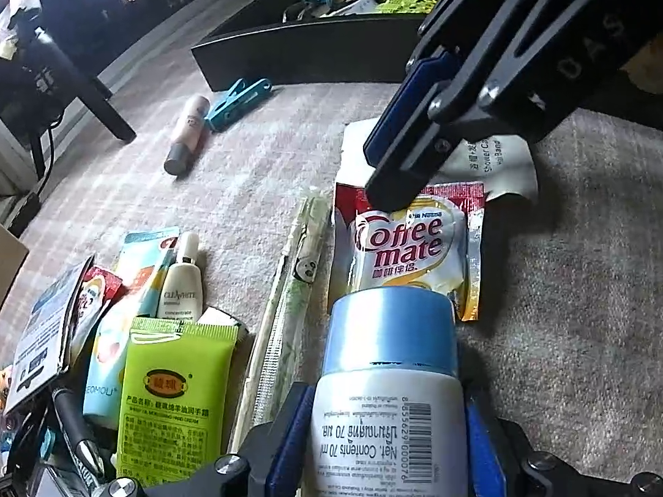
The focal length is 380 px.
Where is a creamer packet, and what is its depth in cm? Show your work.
Location: (427, 245)
Opposite edges: (336, 243), (479, 252)
Size in the image = √((479 - 336)² + (252 - 243)²) = 143 px
True size ≈ 5.8 cm
Distance from the camera = focal length · true size / size in the image = 380 · 5.8 / 143 = 15.4 cm
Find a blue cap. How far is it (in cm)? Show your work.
Location: (386, 325)
Opposite edges: (329, 330), (455, 332)
Size in the image = √((455 - 329)² + (332 - 330)²) = 126 px
True size ≈ 3.7 cm
Distance from the camera = focal length · true size / size in the image = 380 · 3.7 / 126 = 11.2 cm
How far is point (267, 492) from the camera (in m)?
0.069
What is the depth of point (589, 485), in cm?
6.9
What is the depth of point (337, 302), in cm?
11.8
